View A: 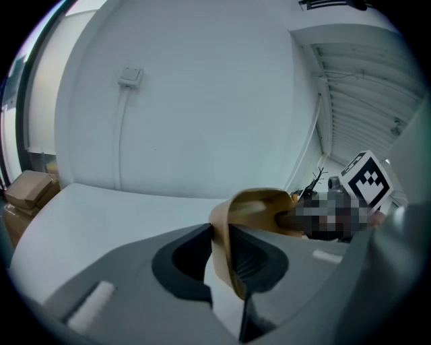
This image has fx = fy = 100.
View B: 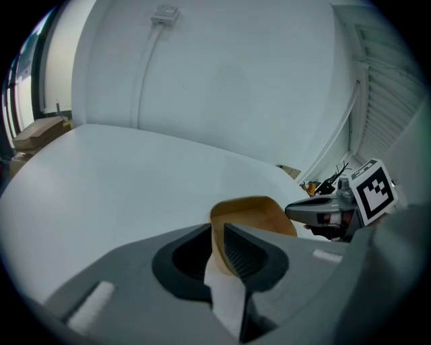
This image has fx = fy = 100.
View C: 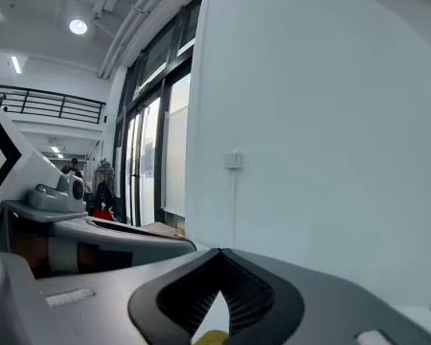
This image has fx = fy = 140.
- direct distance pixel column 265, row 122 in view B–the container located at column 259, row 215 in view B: 54.1 cm
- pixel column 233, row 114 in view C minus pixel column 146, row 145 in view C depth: -143.9 cm
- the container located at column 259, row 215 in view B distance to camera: 21.2 cm
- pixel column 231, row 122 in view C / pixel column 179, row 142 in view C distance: 99.5 cm
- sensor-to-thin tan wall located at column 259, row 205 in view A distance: 15.6 cm
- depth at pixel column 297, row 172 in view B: 106.4 cm
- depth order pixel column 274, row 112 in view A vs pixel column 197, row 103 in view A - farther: Pixel column 274, row 112 in view A
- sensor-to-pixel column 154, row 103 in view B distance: 32.7 cm
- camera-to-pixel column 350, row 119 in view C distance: 38.9 cm
